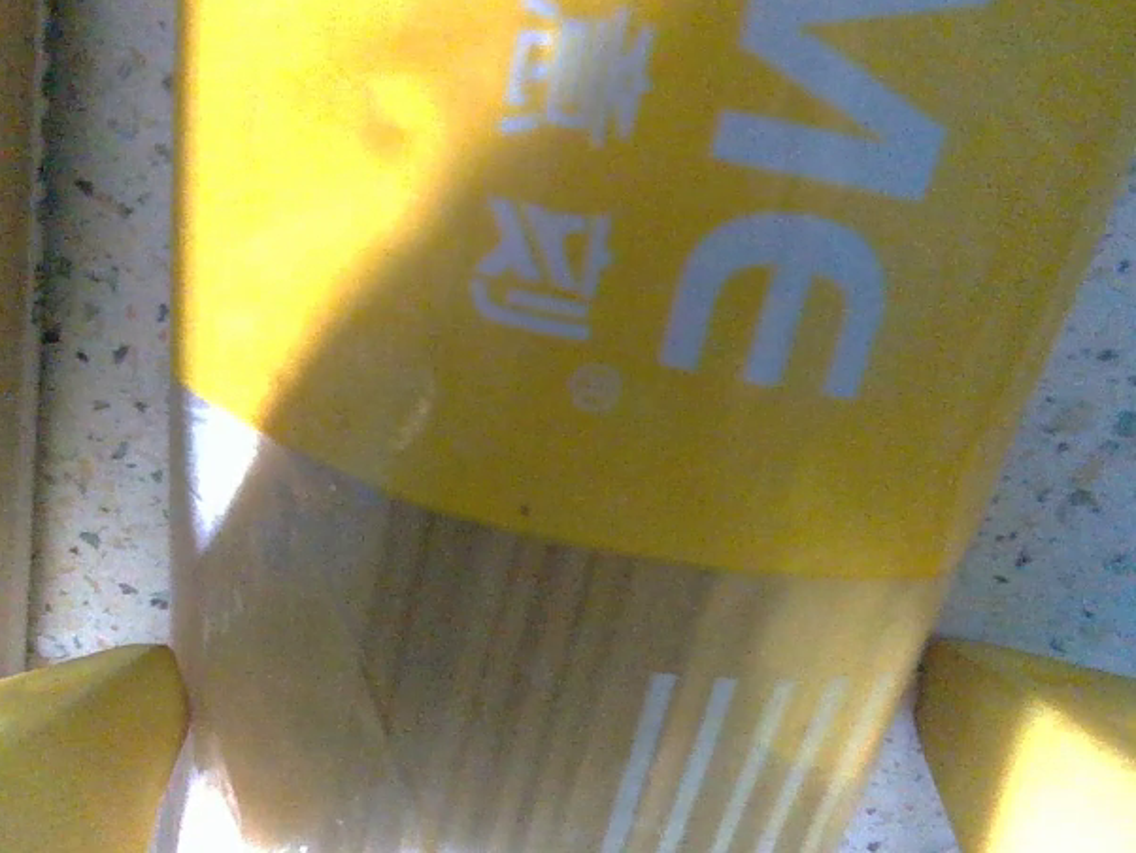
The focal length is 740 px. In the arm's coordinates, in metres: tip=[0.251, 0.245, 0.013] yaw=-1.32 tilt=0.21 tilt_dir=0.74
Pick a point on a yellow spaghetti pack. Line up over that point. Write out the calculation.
Yellow spaghetti pack: at (570, 287)
Spot straight below the gripper: (546, 682)
Error right in the picture ~ 0.004 m
Error up in the picture ~ 0.052 m
Picture right, in the arm's axes = (cos(yaw), sin(yaw)) = (cos(-1.32), sin(-1.32)) = (0.248, -0.969)
Picture up, in the arm's axes = (-sin(yaw), cos(yaw)) = (0.969, 0.248)
Move = error right * picture right + error up * picture up = 0.004 * (0.248, -0.969) + 0.052 * (0.969, 0.248) = (0.051, 0.009) m
Goal = tip + move = (0.251, 0.245) + (0.051, 0.009) = (0.302, 0.254) m
Length of the move = sqrt(0.051**2 + 0.009**2) = 0.052 m
Lined up before the move (within 0.02 m)? 0.052 >= 0.02, so no
